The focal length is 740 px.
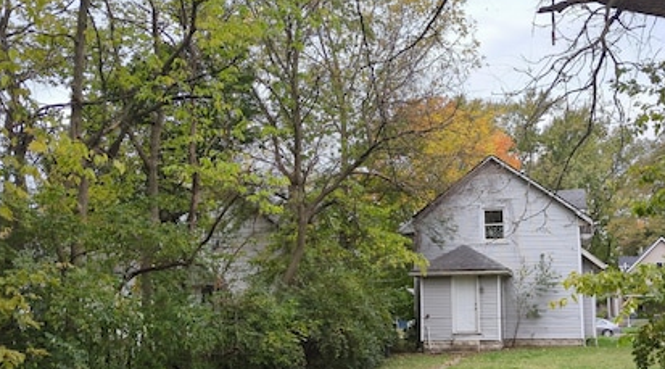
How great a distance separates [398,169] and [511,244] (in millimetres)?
6262

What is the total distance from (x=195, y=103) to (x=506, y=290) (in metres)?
14.5

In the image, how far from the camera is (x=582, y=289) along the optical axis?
6283 mm

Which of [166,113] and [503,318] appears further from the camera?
[503,318]

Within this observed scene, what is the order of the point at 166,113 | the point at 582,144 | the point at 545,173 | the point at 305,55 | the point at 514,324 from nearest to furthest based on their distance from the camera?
the point at 582,144
the point at 166,113
the point at 305,55
the point at 514,324
the point at 545,173

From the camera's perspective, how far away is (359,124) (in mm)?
17757

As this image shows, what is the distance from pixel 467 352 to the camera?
73.7 ft

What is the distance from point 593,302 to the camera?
24.9 m

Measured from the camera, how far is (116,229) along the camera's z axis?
1158 centimetres

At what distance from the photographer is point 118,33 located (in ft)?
42.5

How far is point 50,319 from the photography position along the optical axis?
9.91m

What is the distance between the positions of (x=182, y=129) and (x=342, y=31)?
4.30 metres

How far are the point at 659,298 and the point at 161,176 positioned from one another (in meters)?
13.7

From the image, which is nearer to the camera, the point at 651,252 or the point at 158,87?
the point at 158,87

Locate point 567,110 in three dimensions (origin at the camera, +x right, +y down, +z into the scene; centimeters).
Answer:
(226, -71, 699)

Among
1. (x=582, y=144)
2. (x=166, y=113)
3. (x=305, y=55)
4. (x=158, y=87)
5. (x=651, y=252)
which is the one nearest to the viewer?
(x=582, y=144)

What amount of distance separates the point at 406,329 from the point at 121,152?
40.2 ft

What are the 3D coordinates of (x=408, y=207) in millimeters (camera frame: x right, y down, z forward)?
(2516, 746, 24548)

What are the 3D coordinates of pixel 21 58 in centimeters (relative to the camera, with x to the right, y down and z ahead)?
(-358, -146, 893)

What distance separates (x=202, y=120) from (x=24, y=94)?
7706 mm

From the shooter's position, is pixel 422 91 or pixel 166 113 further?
pixel 422 91

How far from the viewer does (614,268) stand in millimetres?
6318

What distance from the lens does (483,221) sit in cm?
2454
